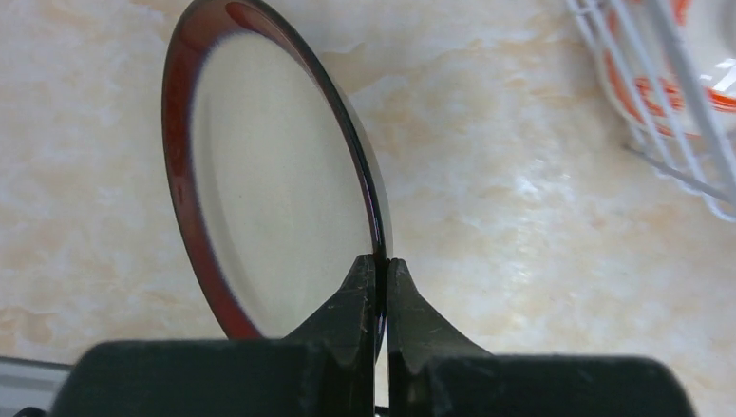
Taking 610 millimetres as the threshold, is the point at <110, 204> beyond it from the camera? Return JSON. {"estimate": false}
I want to know how far the point at <394, 171> is from the camera. Use millimeters. Roughly is fine. Return JSON. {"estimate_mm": 274}
How far from the camera would you say the point at <274, 236> is in millimeters? Roughly is fine. Return JSON. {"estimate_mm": 197}
farther from camera: the point at <641, 411> or the point at <95, 187>? Return JSON. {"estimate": "point at <95, 187>"}
From the viewpoint of this shot, is the point at <16, 375> under 500 millimetres away? Return JSON. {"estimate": true}
If I drew a straight line from the point at <95, 187> to the point at <274, 236>, how long would it be in millimeters? Roughly is fine. Return JSON. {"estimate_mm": 171}
